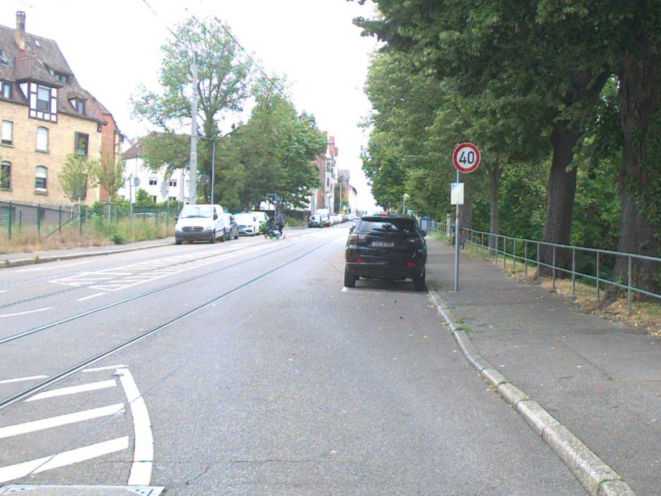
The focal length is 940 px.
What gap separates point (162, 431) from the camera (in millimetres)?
6739

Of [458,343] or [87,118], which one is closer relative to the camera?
[458,343]

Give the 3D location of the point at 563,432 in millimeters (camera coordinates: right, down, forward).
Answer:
(1609, 1214, 6385)

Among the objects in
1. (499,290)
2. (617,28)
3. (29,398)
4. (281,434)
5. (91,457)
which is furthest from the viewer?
(499,290)

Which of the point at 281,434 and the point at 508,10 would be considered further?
the point at 508,10

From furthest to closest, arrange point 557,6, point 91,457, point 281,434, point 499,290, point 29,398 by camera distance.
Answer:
point 499,290
point 557,6
point 29,398
point 281,434
point 91,457

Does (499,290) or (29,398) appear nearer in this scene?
(29,398)

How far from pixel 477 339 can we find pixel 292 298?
6.30m

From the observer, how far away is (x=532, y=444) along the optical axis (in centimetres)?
637

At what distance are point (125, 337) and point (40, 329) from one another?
50.8 inches

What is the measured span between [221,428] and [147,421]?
0.59 m

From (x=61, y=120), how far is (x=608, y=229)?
45.3 metres

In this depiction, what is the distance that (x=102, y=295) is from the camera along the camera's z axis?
17254 mm

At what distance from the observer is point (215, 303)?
1605 cm

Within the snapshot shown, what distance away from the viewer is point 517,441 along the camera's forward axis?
6.48 m

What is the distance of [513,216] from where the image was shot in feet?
175

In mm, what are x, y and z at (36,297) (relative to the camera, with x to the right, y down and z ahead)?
(-5221, 836, 17177)

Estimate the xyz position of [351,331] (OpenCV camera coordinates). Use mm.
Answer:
(287, 1068, 12583)

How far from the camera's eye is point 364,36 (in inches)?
536

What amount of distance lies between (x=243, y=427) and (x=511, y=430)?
1955 millimetres

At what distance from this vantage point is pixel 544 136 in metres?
22.4

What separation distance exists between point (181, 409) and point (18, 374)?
7.91ft

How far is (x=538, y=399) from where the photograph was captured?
7579mm
